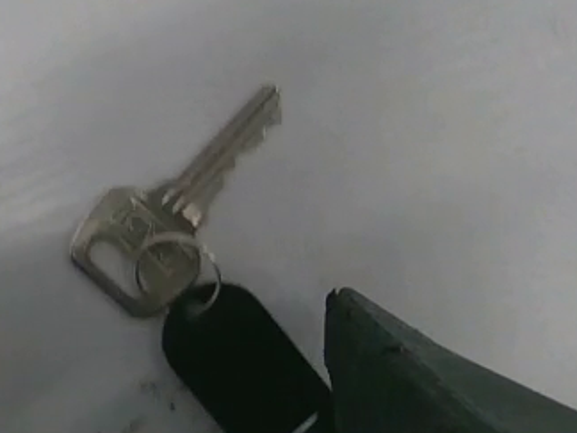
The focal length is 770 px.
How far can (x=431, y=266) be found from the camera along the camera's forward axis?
16.0cm

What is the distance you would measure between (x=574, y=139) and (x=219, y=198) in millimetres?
72

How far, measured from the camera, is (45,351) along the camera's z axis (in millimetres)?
144

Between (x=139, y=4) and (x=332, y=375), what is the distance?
0.079 meters

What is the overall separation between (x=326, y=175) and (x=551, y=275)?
5.0 centimetres

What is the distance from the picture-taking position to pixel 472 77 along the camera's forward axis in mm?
160

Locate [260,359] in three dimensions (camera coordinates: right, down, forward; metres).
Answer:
(-0.006, 0.028, 0.151)

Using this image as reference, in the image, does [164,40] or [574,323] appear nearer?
[164,40]

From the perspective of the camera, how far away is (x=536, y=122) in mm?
163

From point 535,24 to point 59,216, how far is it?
101 mm

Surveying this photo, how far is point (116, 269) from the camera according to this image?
14.5cm

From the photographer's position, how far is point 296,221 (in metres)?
0.153

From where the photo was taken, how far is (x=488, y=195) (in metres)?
0.162

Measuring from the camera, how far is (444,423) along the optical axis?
3.52 inches

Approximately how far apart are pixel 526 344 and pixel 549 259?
1.8cm

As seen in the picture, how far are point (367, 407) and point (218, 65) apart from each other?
0.069m

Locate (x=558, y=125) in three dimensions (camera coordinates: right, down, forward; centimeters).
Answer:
(5.3, -1.8, 16.4)

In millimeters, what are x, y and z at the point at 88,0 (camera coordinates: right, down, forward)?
(-38, -41, 142)

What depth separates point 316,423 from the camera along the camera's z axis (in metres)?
0.155
